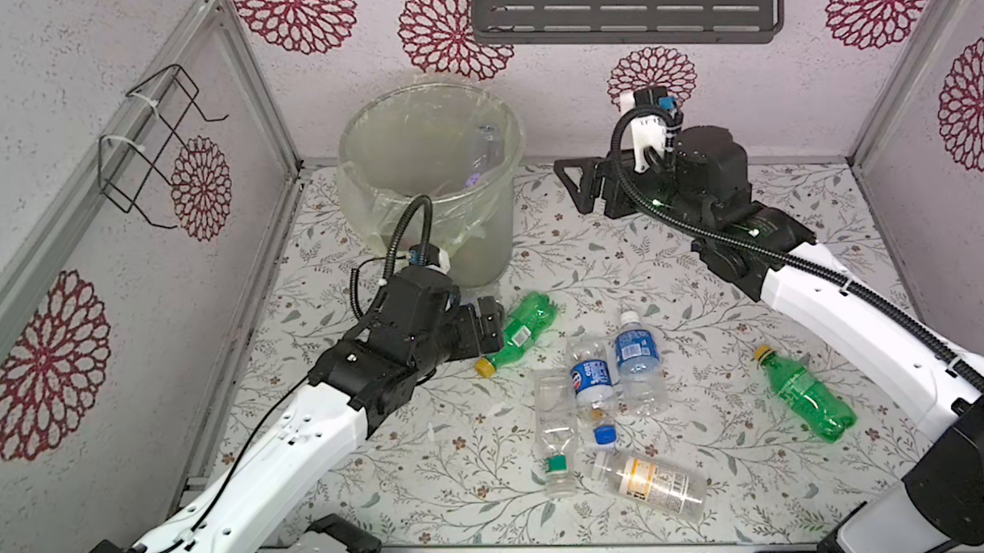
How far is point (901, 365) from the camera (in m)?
0.469
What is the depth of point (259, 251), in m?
1.157
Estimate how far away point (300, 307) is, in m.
1.021
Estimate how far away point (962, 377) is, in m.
0.449
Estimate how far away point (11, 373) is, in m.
0.628
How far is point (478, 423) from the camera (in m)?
0.895
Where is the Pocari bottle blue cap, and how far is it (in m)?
(589, 370), 0.880 m
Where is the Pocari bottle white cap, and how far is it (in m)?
(638, 385), 0.934 m
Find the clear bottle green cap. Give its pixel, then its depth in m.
(556, 385), 0.882 m
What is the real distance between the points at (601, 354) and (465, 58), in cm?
57.9
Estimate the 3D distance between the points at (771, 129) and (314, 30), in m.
0.900
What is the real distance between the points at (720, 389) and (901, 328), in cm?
47.7
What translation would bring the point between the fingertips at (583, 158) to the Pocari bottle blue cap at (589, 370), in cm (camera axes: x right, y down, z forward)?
1.6, 29.9, 12.4
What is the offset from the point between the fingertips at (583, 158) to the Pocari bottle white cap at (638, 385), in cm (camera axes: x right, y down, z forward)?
9.7, 33.5, 17.8
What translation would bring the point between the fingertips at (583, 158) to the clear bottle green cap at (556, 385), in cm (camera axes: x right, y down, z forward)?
-3.2, 32.0, 12.6
